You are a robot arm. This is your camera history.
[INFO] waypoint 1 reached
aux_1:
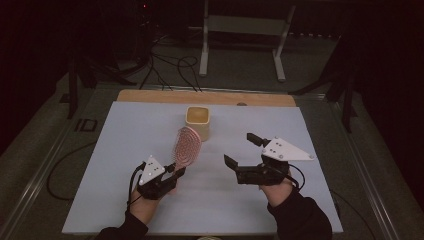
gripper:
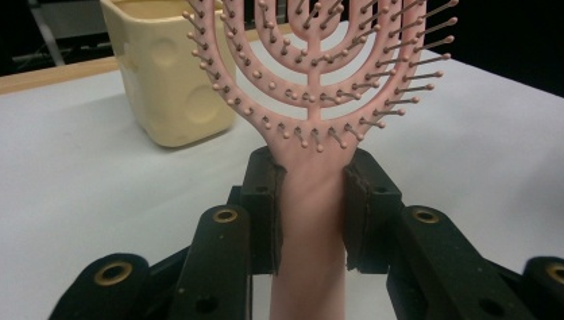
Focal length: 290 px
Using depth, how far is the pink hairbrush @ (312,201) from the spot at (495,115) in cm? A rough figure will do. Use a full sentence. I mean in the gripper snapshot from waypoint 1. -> distance from the pink hairbrush @ (312,201) to the spot at (495,115) is roughly 37 cm
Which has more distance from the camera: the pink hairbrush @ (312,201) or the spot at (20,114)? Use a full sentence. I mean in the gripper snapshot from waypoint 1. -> Looking at the spot at (20,114) and the pink hairbrush @ (312,201), the one further back is the spot at (20,114).
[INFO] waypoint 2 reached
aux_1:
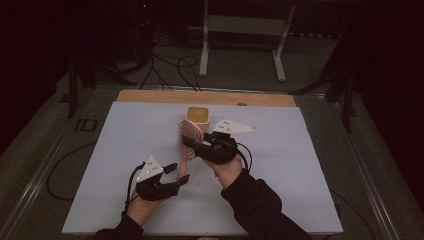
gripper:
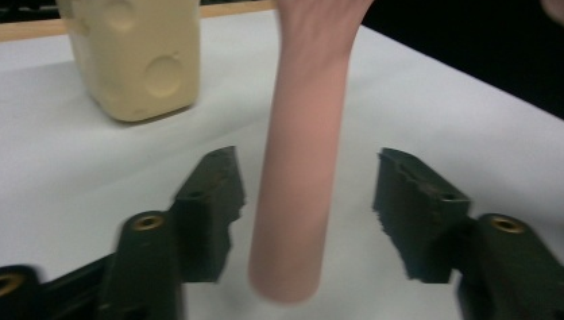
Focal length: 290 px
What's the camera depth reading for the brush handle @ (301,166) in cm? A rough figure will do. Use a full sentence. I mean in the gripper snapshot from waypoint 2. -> The camera is separated from the brush handle @ (301,166) by 13 cm.
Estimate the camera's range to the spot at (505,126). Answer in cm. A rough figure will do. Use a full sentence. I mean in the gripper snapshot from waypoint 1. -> The z-distance from the camera to the spot at (505,126) is 34 cm.
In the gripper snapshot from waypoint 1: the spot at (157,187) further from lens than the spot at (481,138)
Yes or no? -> No
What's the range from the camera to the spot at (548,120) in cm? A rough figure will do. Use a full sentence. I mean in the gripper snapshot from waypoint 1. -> The estimated depth of the spot at (548,120) from the camera is 35 cm.
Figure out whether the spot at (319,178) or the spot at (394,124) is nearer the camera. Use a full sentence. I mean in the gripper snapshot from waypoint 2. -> Of the two, the spot at (394,124) and the spot at (319,178), the one nearest the camera is the spot at (319,178).
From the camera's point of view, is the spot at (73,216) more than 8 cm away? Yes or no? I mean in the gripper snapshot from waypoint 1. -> Yes
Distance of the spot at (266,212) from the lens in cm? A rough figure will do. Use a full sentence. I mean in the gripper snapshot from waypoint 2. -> Along the camera's viewing axis, the spot at (266,212) is 13 cm out.
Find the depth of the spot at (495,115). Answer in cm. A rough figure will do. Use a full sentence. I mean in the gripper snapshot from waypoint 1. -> The distance between the lens and the spot at (495,115) is 35 cm.
